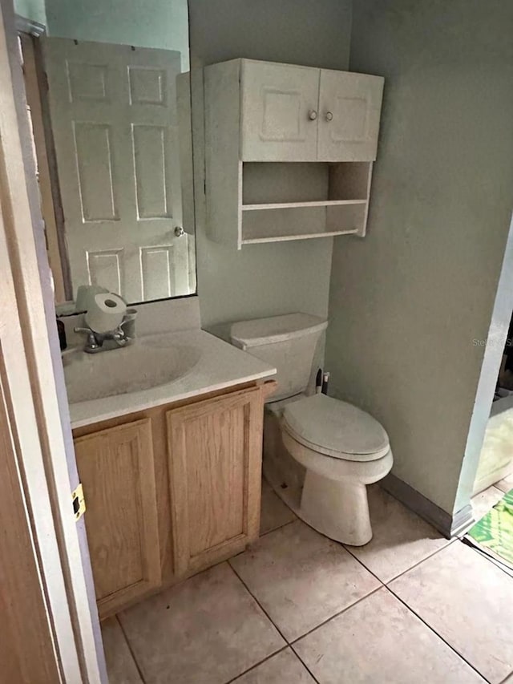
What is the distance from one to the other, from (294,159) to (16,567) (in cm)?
152

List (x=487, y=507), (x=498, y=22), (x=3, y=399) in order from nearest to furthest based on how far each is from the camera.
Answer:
1. (x=3, y=399)
2. (x=498, y=22)
3. (x=487, y=507)

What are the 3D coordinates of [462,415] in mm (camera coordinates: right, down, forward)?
(793, 283, 1855)

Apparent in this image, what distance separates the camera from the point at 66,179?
5.21 feet

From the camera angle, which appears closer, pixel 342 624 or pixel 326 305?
pixel 342 624

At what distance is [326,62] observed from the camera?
199cm

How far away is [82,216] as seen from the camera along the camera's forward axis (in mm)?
1646

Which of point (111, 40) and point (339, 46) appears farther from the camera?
point (339, 46)

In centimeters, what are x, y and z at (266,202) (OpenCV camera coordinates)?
(4, -58, 202)

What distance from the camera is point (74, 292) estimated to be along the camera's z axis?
1693mm

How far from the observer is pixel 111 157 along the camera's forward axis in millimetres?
1647

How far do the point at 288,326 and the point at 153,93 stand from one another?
103 centimetres

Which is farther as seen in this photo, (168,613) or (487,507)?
(487,507)

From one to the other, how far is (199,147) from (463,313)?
3.78 feet

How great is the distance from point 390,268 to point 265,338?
62cm

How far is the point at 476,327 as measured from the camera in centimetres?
174

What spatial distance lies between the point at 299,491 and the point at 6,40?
2.00m

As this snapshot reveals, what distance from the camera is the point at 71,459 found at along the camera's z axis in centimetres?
82

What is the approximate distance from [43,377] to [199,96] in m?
1.39

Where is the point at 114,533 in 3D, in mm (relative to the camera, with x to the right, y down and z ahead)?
(-434, 584, 1473)

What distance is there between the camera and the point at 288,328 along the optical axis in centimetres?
209

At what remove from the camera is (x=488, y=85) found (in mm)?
1563

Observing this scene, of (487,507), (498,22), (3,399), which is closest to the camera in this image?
(3,399)
